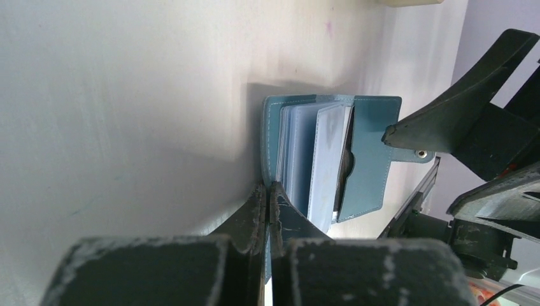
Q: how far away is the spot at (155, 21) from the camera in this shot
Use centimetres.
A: Estimated at 9.1 cm.
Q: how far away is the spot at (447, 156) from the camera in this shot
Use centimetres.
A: Estimated at 71.1 cm.
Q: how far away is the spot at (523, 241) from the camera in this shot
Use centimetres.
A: Estimated at 39.0 cm.
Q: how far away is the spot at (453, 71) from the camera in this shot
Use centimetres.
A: Estimated at 63.7 cm.
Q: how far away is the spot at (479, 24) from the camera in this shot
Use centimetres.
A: Estimated at 59.0 cm.
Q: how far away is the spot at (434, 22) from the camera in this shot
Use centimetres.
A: Estimated at 38.9 cm.
